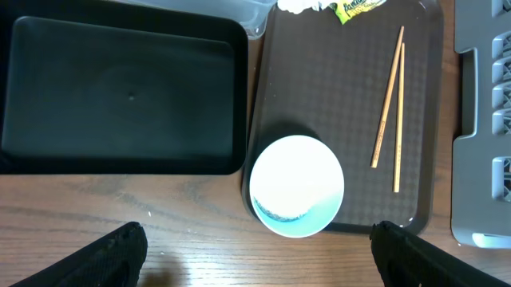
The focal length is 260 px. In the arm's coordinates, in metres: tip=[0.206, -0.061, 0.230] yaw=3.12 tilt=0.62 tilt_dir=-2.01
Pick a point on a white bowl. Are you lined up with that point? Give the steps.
White bowl: at (297, 178)
Spot straight below the gripper: (203, 189)
Offset right in the picture: about 0.120 m
Offset up in the picture: about 0.015 m
Picture right, in the arm's axes = (cos(yaw), sin(yaw)) = (cos(3.12), sin(3.12)) = (-1.000, 0.022)
Picture up, in the arm's axes = (-sin(yaw), cos(yaw)) = (-0.022, -1.000)
Move = offset right * picture right + offset up * picture up = 0.120 * (-1.000, 0.022) + 0.015 * (-0.022, -1.000) = (-0.120, -0.012) m
New position = tip + move = (0.206, -0.061) + (-0.120, -0.012) = (0.086, -0.073) m
Length of the move = sqrt((-0.120)^2 + (-0.012)^2) = 0.121 m
Lined up (within 0.02 m)? 0.121 >= 0.02, so no
